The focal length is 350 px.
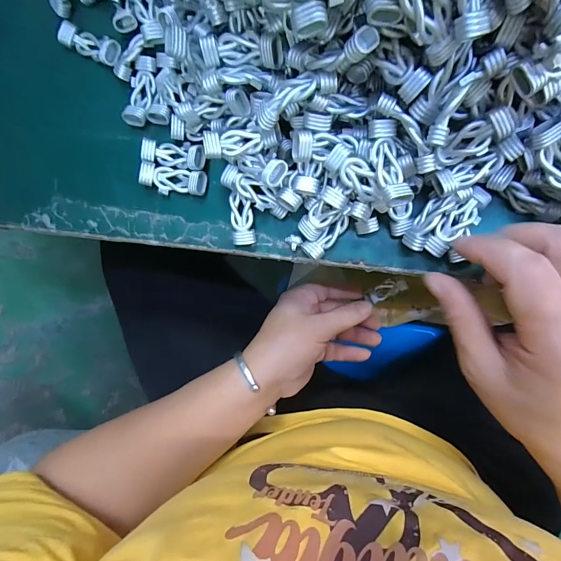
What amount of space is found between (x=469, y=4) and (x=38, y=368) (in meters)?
1.424

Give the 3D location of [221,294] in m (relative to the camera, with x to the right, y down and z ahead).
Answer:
(-0.088, 0.022, 0.538)

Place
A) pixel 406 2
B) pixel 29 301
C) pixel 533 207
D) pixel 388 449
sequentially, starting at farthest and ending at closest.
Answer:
pixel 29 301 → pixel 388 449 → pixel 533 207 → pixel 406 2

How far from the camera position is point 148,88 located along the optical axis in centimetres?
24.8

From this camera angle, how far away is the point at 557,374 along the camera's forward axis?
0.463 ft

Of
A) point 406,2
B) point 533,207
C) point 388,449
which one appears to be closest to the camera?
point 406,2

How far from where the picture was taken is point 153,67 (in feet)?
0.800

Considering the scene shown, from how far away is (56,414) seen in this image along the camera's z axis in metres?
1.195

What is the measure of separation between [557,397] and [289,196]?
0.168 metres

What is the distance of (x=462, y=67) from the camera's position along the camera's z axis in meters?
0.162

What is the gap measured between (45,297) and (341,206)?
1.213 meters

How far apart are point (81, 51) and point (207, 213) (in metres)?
0.140

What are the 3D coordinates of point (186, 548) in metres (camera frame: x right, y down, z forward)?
(-0.036, 0.105, 0.135)

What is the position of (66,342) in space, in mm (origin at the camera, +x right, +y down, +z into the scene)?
(-678, 201, 1159)

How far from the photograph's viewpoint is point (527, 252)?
0.148 meters

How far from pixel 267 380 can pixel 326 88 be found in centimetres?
19.4

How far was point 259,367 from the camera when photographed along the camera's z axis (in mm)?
263

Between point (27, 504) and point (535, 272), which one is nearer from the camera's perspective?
point (535, 272)

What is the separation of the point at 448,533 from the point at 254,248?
0.189 metres

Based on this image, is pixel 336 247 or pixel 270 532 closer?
pixel 270 532

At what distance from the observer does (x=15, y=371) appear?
47.59 inches

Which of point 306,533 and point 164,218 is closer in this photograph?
point 306,533

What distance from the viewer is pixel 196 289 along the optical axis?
508mm
